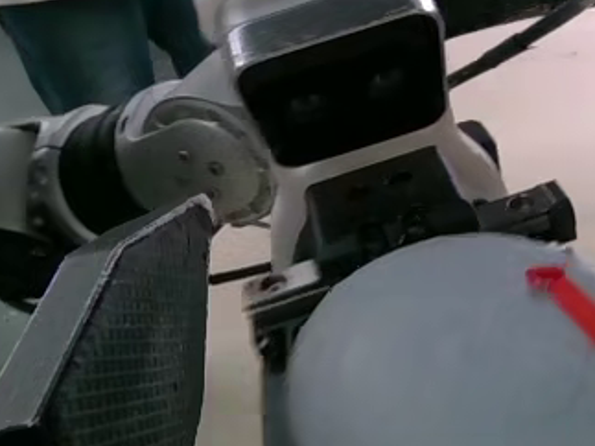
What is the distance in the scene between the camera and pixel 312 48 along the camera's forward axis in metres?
0.13

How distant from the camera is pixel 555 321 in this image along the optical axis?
8.8cm

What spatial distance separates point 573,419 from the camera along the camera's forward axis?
0.264 ft

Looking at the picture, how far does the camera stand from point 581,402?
0.268 feet

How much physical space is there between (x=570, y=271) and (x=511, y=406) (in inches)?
0.84

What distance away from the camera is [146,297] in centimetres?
8.5

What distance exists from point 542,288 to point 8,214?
0.27 metres

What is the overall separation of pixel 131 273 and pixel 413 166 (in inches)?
3.59

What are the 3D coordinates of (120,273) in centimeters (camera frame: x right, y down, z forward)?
(-1.9, 0.5, 8.1)

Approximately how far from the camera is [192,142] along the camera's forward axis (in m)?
0.27

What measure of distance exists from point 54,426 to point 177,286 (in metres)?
0.03

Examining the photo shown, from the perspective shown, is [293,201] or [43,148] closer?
[293,201]

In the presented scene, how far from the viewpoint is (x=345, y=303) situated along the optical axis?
0.10 m

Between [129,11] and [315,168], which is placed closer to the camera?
[315,168]

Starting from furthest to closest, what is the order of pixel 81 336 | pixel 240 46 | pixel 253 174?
pixel 253 174, pixel 240 46, pixel 81 336

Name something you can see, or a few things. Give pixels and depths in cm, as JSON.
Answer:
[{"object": "grey lid", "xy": [472, 382], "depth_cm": 8.5}]

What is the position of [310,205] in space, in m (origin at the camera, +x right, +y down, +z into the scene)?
(0.003, -0.004, 0.167)

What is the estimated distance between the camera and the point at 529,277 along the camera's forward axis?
3.66 inches
